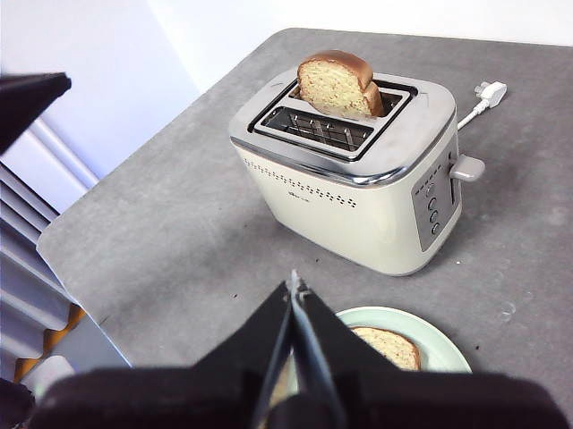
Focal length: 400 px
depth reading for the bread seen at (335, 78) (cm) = 43
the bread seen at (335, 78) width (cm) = 6
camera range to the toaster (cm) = 36
